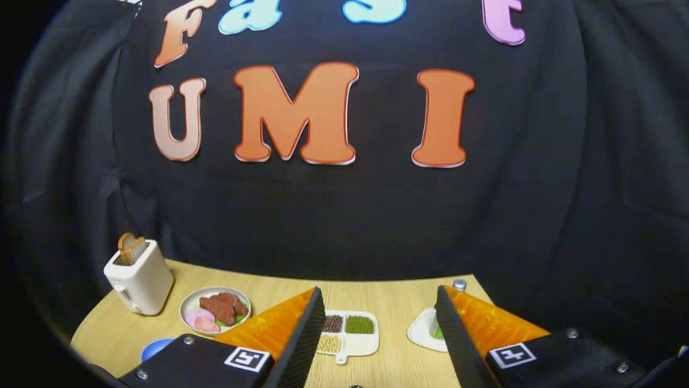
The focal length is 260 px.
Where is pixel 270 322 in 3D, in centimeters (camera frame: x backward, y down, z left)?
(-10.7, 6.9, 3.7)

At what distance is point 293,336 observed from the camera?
9.4 centimetres

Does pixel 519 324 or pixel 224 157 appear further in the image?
pixel 224 157

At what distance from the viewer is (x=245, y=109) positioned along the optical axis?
2.234 ft

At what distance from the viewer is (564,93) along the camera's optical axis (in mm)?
510

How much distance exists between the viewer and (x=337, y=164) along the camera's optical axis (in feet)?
2.309

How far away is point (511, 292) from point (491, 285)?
0.088 meters

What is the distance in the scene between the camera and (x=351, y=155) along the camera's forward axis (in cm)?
69.0

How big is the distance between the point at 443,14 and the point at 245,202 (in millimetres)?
858

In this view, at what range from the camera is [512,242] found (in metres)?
0.686

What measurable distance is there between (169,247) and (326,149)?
900 millimetres

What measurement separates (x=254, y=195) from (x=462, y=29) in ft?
2.659

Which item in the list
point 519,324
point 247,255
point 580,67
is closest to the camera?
point 519,324

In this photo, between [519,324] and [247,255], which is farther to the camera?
[247,255]

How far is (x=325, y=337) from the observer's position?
1.600ft

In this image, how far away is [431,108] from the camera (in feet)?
2.012

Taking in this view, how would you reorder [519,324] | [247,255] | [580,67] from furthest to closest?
[247,255] > [580,67] > [519,324]

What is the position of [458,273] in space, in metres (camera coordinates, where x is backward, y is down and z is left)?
(-0.802, 0.318, -0.378)

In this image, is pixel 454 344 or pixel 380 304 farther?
pixel 380 304

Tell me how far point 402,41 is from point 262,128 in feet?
1.529

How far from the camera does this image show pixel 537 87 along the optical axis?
0.536 metres

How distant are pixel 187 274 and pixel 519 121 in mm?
1142

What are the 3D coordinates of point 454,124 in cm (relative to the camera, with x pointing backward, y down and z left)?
(-62.0, -20.7, -28.4)
